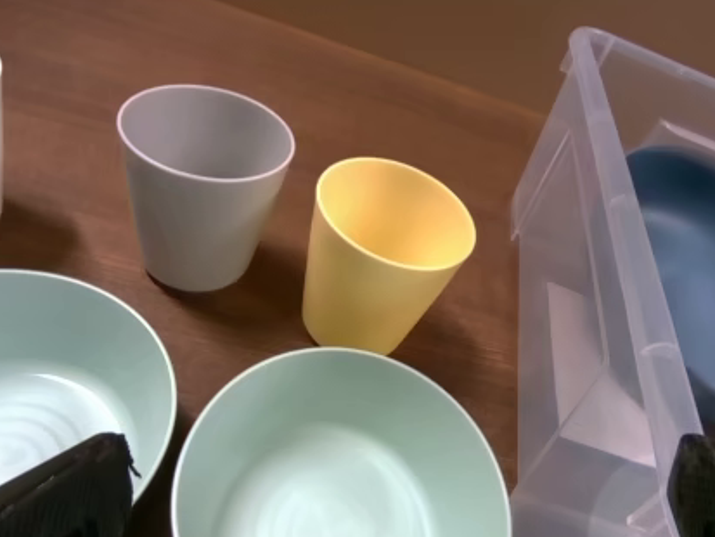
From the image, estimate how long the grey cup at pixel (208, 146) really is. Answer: That's around 4.0 inches.
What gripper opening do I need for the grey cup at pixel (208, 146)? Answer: Something like 2.5 inches.
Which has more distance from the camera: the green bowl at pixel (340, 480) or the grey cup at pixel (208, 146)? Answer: That would be the grey cup.
